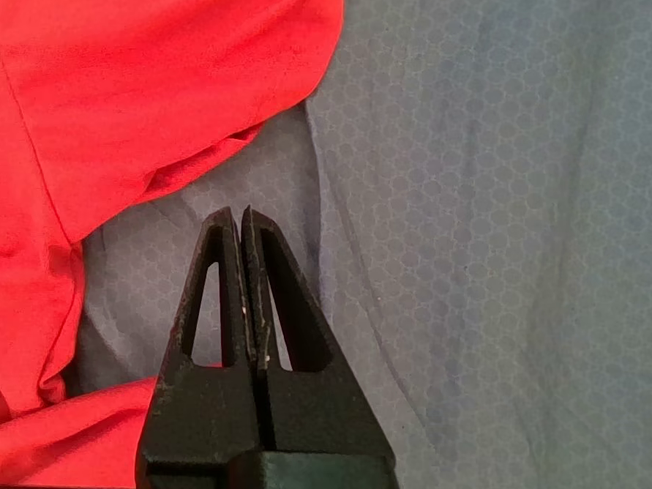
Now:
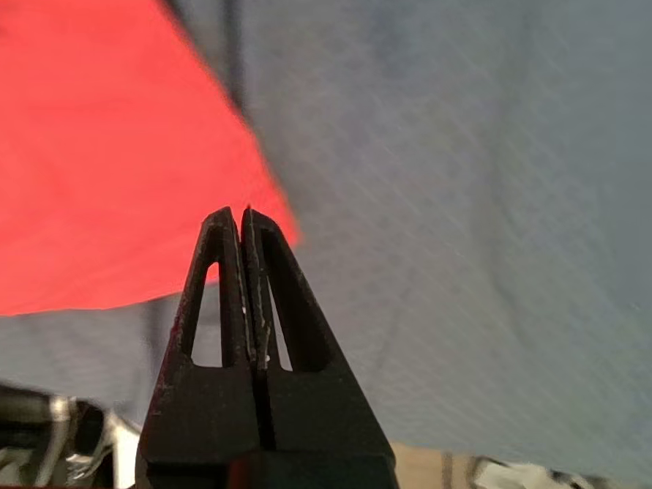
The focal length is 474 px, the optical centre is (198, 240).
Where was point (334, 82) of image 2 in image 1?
[408, 446]
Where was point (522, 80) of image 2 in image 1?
[564, 447]
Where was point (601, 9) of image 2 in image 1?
[617, 399]
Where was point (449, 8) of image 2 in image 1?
[495, 396]
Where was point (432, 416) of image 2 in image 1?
out of view
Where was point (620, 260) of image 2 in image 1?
out of view
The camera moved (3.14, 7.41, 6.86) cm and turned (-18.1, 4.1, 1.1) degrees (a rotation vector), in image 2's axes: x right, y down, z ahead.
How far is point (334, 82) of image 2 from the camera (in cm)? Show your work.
In image 1: (408, 446)
Lens distortion: small
With the camera's turn undone = (408, 446) rotated by (18.1, -4.1, -1.1) degrees = (356, 278)
Parallax in y = 278 - 82 = 196 px
Pixels from centre = 278 - 240 = 38 px
Depth = (focal length × move down - pixels from centre × move ahead) / parallax = (474 × 7.41 - 38 × 6.86) / 196 = (3512.34 - 260.68) / 196 = 3251.66 / 196 = 16.6 cm
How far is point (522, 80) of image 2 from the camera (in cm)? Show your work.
In image 1: (564, 447)
Lens distortion: small
With the camera's turn undone = (564, 447) rotated by (18.1, -4.1, -1.1) degrees = (490, 274)
Parallax in y = 274 - 80 = 194 px
Pixels from centre = 274 - 240 = 34 px
Depth = (focal length × move down - pixels from centre × move ahead) / parallax = (474 × 7.41 - 34 × 6.86) / 194 = (3512.34 - 233.24) / 194 = 3279.1 / 194 = 16.9 cm
